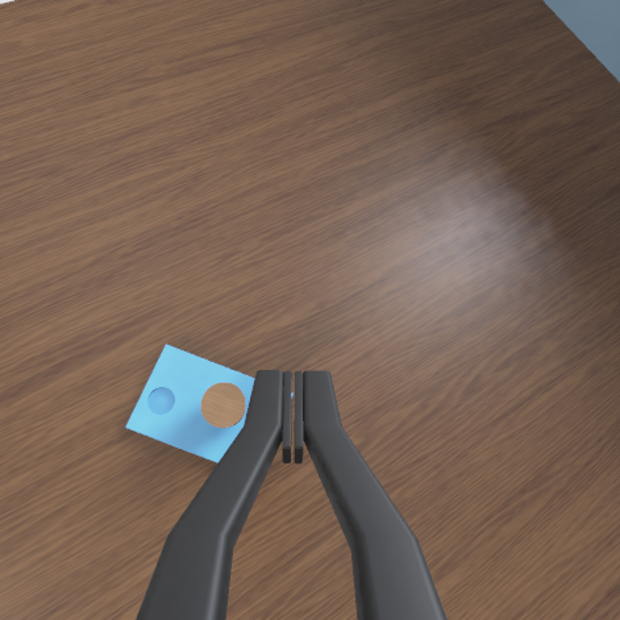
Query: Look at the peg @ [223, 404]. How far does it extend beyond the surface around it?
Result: 0.04 meters
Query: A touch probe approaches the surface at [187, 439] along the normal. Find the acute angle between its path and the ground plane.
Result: 90 degrees
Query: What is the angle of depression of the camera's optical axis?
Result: 70 degrees
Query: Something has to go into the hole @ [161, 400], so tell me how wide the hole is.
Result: 0.02 meters
